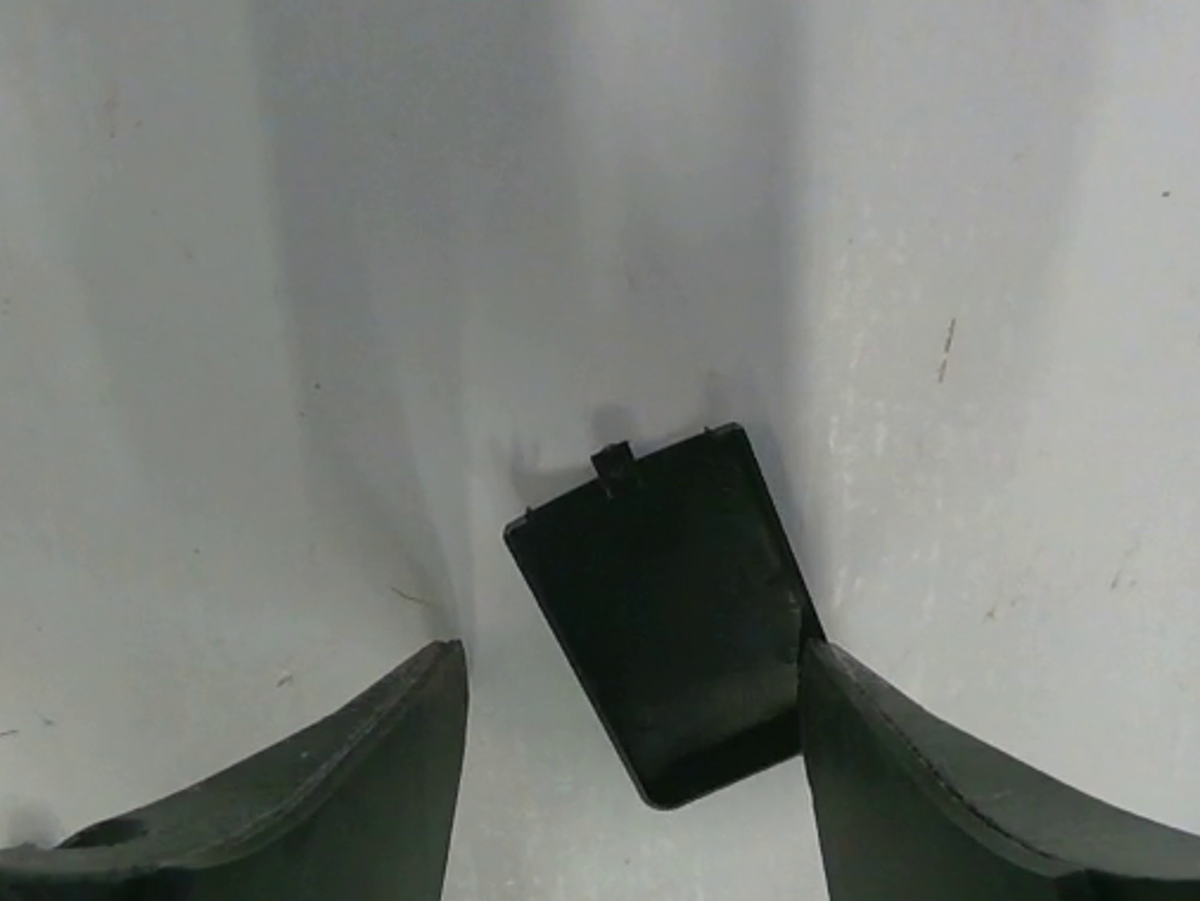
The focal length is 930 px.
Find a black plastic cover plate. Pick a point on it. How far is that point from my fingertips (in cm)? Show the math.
Where the fingertips would meet: at (631, 664), depth ≈ 14.9 cm
Black plastic cover plate: at (662, 574), depth ≈ 14.7 cm
Ahead = object depth − fingertip depth = 14.7 − 14.9 = -0.2 cm
Right of the fingertips ≈ 0.5 cm
Down from the fingertips ≈ -1.4 cm
Total distance = √(ahead² + right² + down²) = √((-0.2)² + 0.5² + (-1.4)²) = 1.5 cm
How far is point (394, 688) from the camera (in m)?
0.121
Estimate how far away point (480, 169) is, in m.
0.124
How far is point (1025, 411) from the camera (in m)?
0.141
